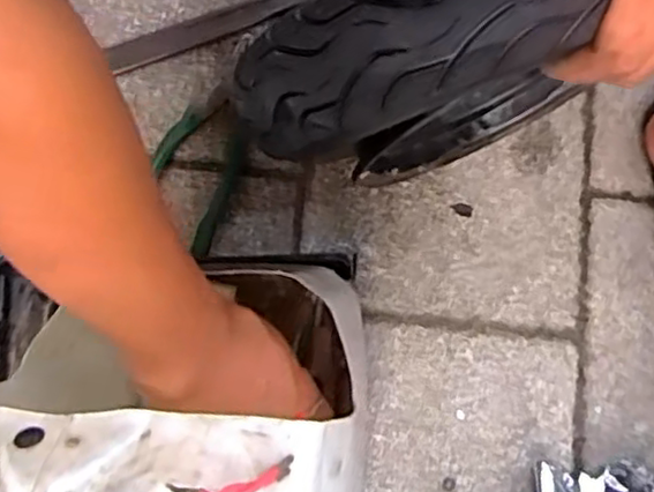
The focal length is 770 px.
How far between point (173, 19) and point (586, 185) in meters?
0.403

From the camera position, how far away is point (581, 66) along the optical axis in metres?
0.385

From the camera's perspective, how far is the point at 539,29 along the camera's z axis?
372 millimetres

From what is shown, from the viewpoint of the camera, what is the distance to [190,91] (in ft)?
2.239

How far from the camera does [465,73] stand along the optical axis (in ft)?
1.269

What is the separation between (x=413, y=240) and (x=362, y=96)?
29.3cm

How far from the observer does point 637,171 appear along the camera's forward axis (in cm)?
70.0

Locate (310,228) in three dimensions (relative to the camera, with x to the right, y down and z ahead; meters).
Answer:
(-0.015, -0.018, 0.678)

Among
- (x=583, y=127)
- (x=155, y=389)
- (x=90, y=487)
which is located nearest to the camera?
(x=90, y=487)

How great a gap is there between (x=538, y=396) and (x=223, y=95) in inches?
14.79

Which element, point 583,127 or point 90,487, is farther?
point 583,127

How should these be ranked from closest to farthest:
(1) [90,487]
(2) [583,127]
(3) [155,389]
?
(1) [90,487] < (3) [155,389] < (2) [583,127]

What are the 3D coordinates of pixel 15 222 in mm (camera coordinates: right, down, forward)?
(-121, -10, 292)

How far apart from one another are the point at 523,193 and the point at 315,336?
242mm

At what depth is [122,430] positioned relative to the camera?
0.315m

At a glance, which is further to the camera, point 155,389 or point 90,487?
point 155,389

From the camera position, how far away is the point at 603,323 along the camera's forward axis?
0.681 meters

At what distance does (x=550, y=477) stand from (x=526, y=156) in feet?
0.883

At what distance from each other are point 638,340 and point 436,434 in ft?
0.627

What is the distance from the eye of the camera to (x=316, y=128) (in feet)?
1.424

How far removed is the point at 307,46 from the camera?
1.333 feet

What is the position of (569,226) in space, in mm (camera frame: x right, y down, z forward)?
(211, -19, 688)
